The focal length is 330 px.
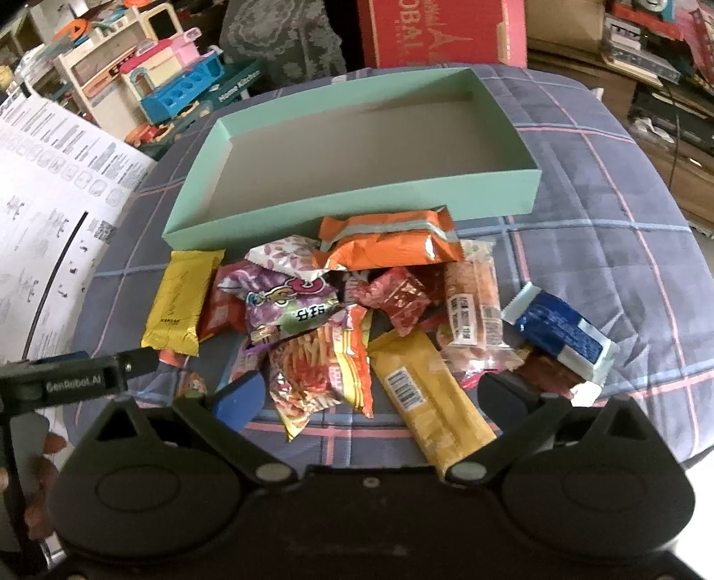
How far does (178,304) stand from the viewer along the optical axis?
0.908ft

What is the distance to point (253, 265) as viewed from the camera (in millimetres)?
261

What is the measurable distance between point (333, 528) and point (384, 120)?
45.9cm

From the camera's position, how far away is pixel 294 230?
0.308 metres

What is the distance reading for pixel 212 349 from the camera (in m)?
0.285

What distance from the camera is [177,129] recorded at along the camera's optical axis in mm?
686

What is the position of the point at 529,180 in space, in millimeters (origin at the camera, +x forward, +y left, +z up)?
(261, -142, 102)

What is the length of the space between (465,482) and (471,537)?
0.013 m

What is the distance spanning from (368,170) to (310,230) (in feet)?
0.357

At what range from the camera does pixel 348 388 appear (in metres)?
0.198

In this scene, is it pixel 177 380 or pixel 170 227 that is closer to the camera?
pixel 177 380

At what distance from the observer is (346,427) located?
230mm

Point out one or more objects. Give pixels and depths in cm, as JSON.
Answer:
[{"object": "long yellow bar", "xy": [429, 397], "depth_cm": 22.1}, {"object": "plaid cloth", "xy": [603, 223], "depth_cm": 27.4}, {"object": "blue-white pack", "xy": [562, 335], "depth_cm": 21.3}, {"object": "yellow wafer pack", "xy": [179, 304], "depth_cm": 27.8}, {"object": "orange pack", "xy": [388, 241], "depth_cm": 24.9}, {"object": "purple candy bag", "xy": [290, 308], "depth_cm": 23.3}]

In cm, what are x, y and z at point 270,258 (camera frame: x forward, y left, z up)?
(25.5, 7.9, 2.9)

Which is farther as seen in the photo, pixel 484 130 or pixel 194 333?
pixel 484 130

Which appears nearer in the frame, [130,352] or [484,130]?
[130,352]

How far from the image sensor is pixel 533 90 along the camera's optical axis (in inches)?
16.33

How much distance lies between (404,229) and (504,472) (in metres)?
0.218
